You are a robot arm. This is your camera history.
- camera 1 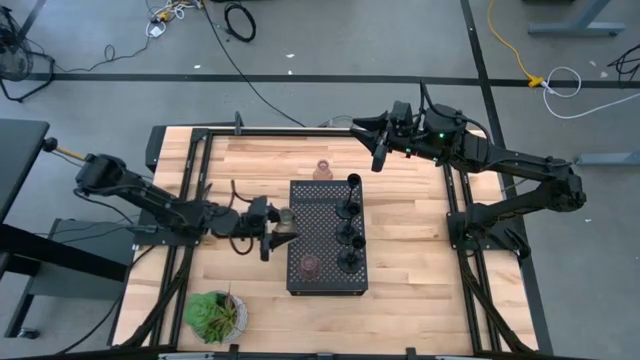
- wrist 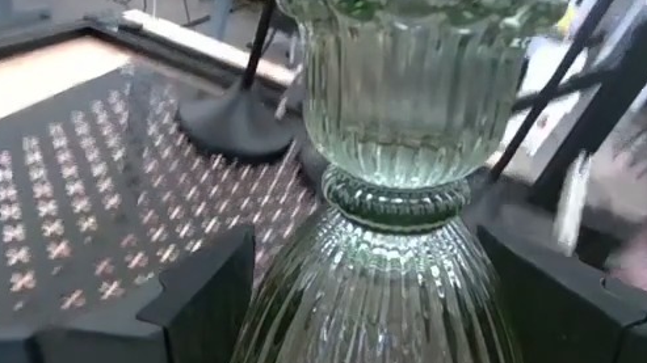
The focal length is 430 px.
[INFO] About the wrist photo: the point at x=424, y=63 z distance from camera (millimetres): 69
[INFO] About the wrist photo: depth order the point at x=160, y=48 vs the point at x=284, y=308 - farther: point at x=160, y=48
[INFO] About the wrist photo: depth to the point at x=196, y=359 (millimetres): 69
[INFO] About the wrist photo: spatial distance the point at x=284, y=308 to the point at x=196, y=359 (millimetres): 20
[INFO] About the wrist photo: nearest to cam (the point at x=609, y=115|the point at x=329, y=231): point at x=329, y=231
